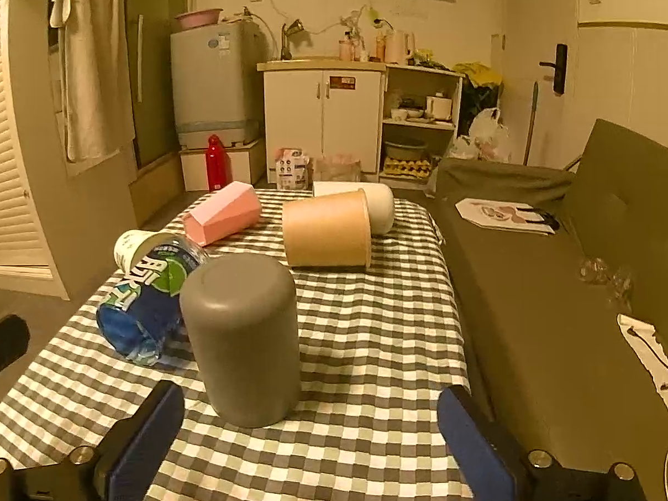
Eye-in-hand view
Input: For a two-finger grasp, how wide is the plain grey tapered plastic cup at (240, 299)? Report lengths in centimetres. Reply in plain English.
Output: I'd estimate 6.3 cm.
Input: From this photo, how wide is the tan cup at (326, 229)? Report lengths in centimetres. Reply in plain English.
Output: The tan cup at (326, 229): about 8.8 cm.
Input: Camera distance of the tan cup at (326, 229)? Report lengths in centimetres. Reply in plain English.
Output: Around 33.7 cm.
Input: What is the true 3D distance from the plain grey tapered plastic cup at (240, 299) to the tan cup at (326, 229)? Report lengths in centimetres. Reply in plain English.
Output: Somewhere around 18.3 cm.
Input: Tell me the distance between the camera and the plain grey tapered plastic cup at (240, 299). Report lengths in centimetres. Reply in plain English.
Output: 17.4 cm or so.
